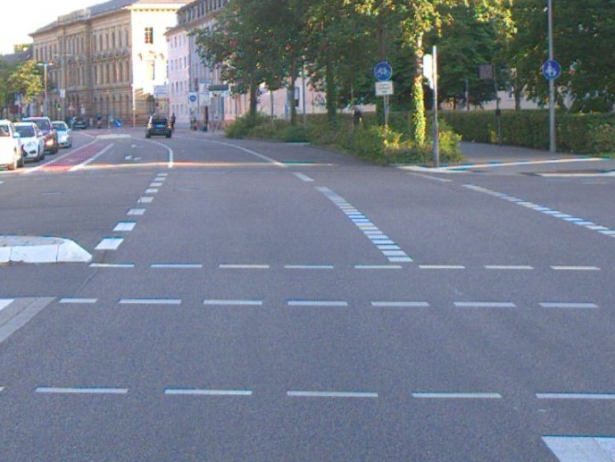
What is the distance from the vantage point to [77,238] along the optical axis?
1862cm

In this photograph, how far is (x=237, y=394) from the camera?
796 centimetres

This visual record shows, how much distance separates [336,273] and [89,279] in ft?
8.08

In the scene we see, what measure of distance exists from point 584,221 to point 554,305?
922cm

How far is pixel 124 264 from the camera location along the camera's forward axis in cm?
1512

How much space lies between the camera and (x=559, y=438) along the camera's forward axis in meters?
7.11

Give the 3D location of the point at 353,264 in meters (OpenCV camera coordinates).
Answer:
(0.47, 0.32, 15.30)

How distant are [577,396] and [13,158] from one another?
42171 mm

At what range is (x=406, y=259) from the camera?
51.9 feet

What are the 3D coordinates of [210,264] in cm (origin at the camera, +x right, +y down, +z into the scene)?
(-103, 33, 1530)

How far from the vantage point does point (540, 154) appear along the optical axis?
4560 cm

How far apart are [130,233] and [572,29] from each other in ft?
103

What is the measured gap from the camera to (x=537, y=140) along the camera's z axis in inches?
2013

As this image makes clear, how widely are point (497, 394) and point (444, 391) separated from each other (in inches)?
12.8

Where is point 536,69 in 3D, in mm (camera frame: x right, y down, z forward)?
(8521, -5744, 53679)

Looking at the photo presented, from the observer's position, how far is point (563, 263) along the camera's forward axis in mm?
15549

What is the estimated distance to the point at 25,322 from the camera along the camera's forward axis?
10.9 metres
